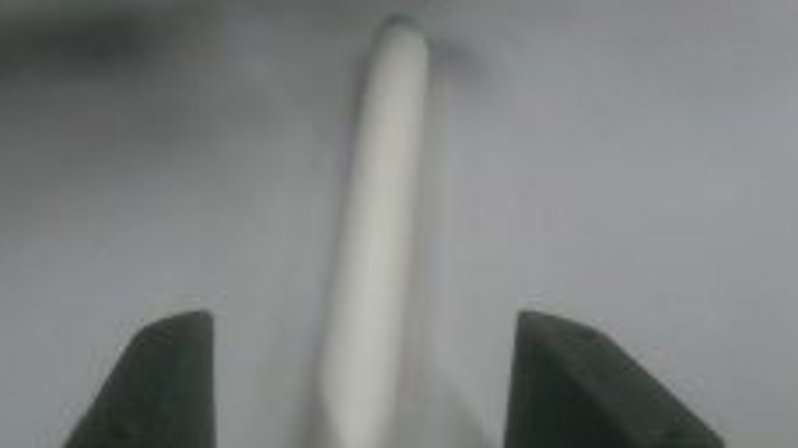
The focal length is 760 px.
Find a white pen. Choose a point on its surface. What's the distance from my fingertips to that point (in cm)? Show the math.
Where the fingertips would meet: at (356, 362), depth ≈ 11.2 cm
White pen: at (362, 320), depth ≈ 12.2 cm
Ahead = object depth − fingertip depth = 12.2 − 11.2 = 1.0 cm
Right of the fingertips ≈ 0.2 cm
Down from the fingertips ≈ -0.6 cm
Total distance = √(ahead² + right² + down²) = √(1.0² + 0.2² + (-0.6)²) = 1.2 cm
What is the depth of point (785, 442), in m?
0.115
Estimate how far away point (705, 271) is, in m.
0.134
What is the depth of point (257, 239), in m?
0.148
